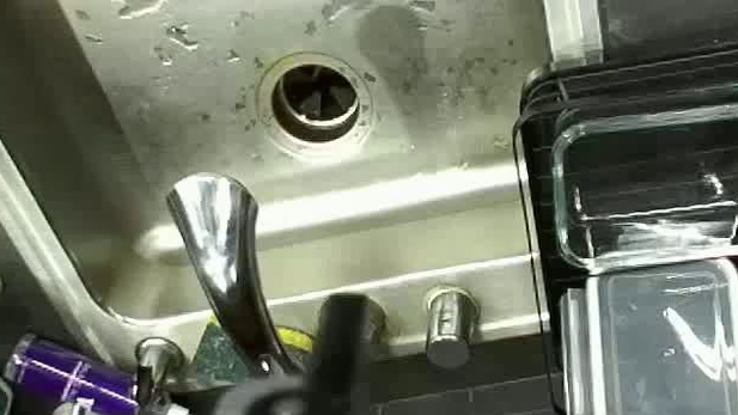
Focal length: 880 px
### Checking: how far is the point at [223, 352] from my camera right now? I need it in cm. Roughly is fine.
Maybe 84cm.

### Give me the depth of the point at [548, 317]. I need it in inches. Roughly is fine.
About 31in from the camera.

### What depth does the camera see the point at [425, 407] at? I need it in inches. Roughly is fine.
That's 35in.

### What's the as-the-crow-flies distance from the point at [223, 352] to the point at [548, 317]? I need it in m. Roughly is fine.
Looks like 0.31m.

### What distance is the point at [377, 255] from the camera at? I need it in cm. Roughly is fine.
About 87cm from the camera.

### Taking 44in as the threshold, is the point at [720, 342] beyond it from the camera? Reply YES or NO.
NO

